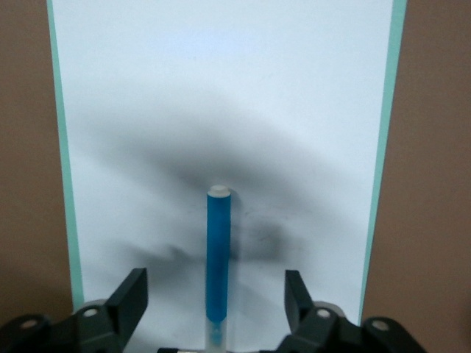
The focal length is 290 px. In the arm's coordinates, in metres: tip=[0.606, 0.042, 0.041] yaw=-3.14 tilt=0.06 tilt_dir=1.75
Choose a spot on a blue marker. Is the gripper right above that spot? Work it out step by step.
Blue marker: pixel (218, 242)
Going straight down, the gripper lands at: (220, 258)
Gap right in the picture ~ 0.000 m
Gap up in the picture ~ 0.011 m
Picture right, in the arm's axes = (cos(yaw), sin(yaw)) = (cos(-3.14), sin(-3.14)) = (-1.000, -0.002)
Picture up, in the arm's axes = (-sin(yaw), cos(yaw)) = (0.002, -1.000)
Move = gap right * picture right + gap up * picture up = 0.000 * (-1.000, -0.002) + 0.011 * (0.002, -1.000) = (0.000, -0.011) m
Target = tip + move = (0.606, 0.042) + (0.000, -0.011) = (0.606, 0.031) m
Distance to move = sqrt(0.000**2 + (-0.011)**2) = 0.011 m
Lined up (within 0.02 m)? 0.011 < 0.02, so yes
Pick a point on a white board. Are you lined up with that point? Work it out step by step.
White board: pixel (220, 110)
Going straight down, the gripper lands at: (220, 258)
Gap right in the picture ~ 0.002 m
Gap up in the picture ~ 0.098 m
Picture right, in the arm's axes = (cos(yaw), sin(yaw)) = (cos(-3.14), sin(-3.14)) = (-1.000, -0.002)
Picture up, in the arm's axes = (-sin(yaw), cos(yaw)) = (0.002, -1.000)
Move = gap right * picture right + gap up * picture up = 0.002 * (-1.000, -0.002) + 0.098 * (0.002, -1.000) = (-0.002, -0.098) m
Target = tip + move = (0.606, 0.042) + (-0.002, -0.098) = (0.604, -0.056) m
Distance to move = sqrt((-0.002)**2 + (-0.098)**2) = 0.098 m
Lined up (within 0.02 m)? 0.098 >= 0.02, so no
